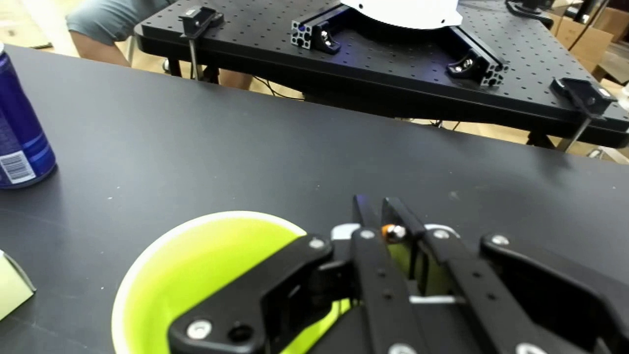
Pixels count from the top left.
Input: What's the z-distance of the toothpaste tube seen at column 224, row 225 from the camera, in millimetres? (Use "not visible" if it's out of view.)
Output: not visible
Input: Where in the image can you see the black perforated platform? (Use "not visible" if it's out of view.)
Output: column 245, row 40
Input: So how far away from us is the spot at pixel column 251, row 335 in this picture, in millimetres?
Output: approx. 86 millimetres
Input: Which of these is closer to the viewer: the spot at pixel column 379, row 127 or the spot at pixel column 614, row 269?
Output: the spot at pixel column 614, row 269
